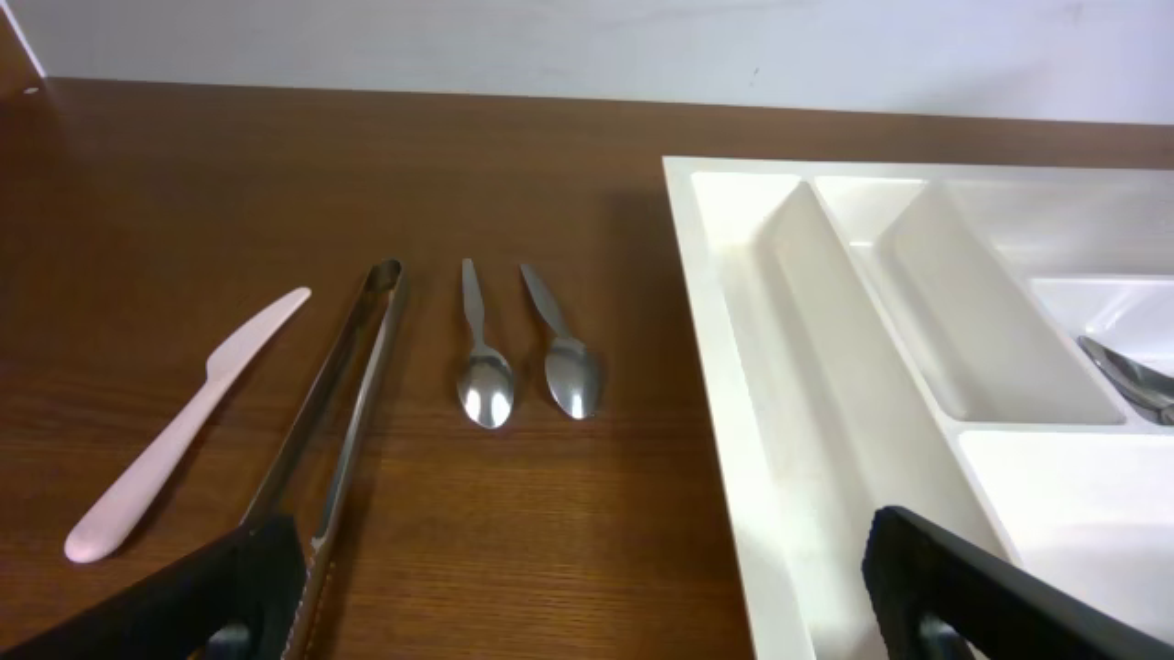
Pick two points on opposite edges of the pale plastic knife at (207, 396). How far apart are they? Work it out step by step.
Actual size ~ 16.6 cm
Endpoints: (76, 562), (290, 292)
Size in the image = sqrt((290 - 76)**2 + (562 - 292)**2) = 345 px
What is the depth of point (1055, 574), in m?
0.241
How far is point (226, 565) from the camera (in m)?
0.076
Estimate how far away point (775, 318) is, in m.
0.354
